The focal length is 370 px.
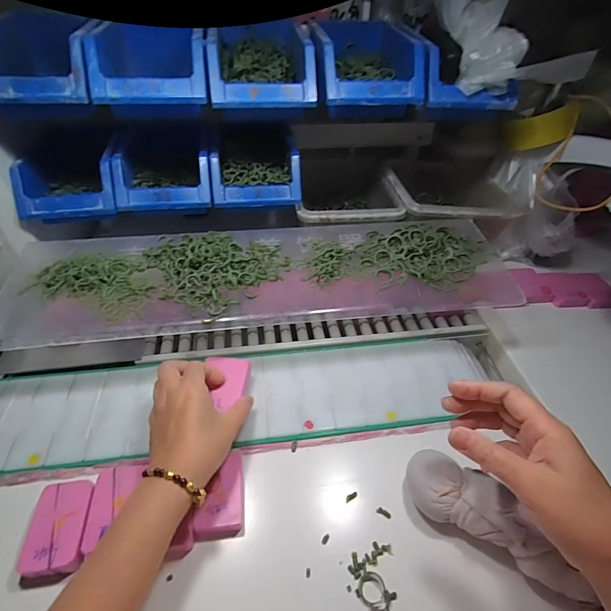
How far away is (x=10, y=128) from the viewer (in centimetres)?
51.4

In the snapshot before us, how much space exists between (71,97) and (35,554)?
0.45 meters

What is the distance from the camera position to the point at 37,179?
527 millimetres

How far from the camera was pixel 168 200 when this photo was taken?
501 mm

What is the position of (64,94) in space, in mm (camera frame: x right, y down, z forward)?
(-262, -229, 401)

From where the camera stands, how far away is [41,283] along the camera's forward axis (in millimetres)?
428

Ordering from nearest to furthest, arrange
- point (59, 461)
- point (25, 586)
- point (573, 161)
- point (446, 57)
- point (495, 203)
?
point (25, 586), point (59, 461), point (446, 57), point (573, 161), point (495, 203)

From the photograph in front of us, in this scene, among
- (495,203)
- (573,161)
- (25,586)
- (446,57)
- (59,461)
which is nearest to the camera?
(25,586)

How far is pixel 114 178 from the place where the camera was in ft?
1.60

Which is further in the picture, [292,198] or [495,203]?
[495,203]

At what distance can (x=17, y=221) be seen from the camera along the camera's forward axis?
0.50 m

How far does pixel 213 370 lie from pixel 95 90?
1.092 ft

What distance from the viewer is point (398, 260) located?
46.7 centimetres

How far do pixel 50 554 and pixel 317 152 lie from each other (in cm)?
66.4

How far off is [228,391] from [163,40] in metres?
0.52

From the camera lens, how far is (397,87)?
0.45 m

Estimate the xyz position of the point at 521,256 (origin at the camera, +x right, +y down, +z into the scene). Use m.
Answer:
(0.401, -0.090, 0.683)

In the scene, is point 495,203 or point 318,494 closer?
point 318,494

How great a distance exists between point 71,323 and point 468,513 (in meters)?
0.43

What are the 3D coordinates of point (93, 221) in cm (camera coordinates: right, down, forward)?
(-39.4, -15.6, 68.6)

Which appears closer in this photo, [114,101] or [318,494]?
[318,494]

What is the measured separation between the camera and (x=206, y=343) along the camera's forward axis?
51.3cm

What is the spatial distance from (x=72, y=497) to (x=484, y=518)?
0.37 meters
